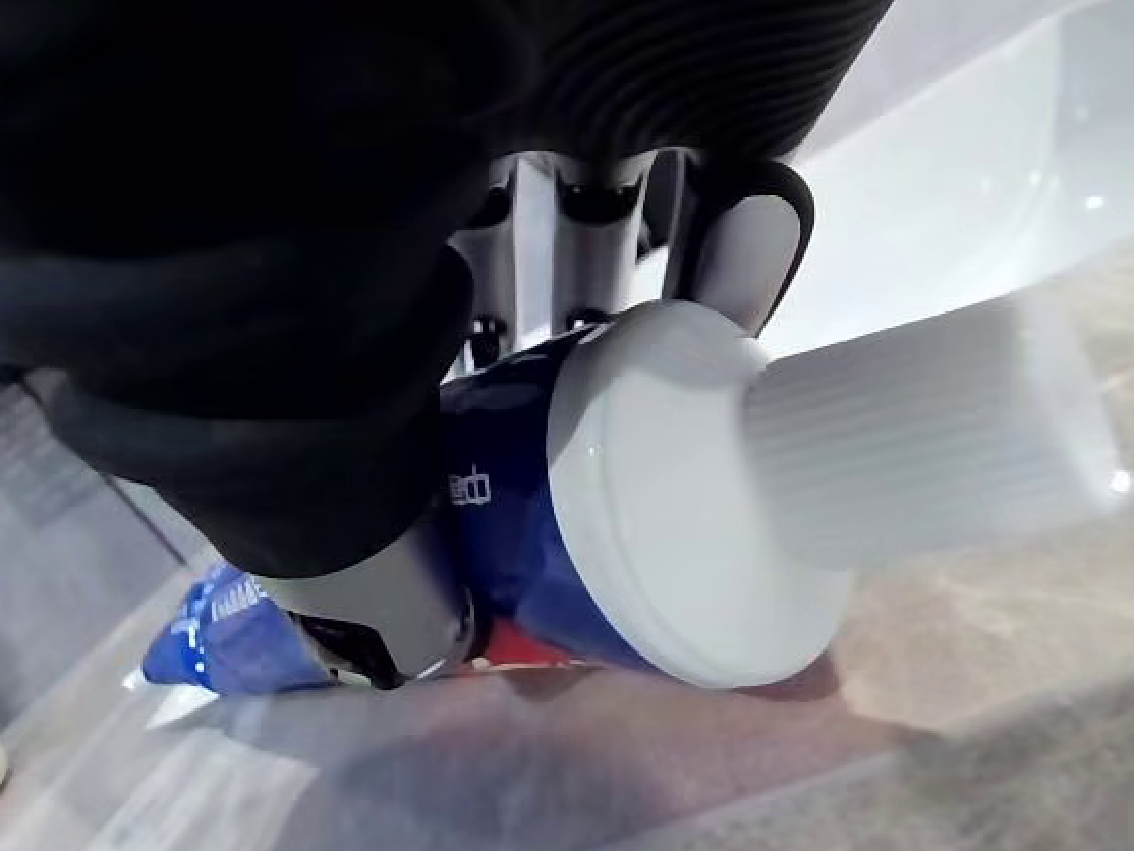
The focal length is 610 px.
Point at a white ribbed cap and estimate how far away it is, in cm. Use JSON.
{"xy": [955, 428], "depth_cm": 6.7}
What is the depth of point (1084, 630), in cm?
9.5
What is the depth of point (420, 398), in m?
0.07
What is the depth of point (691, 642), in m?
0.07
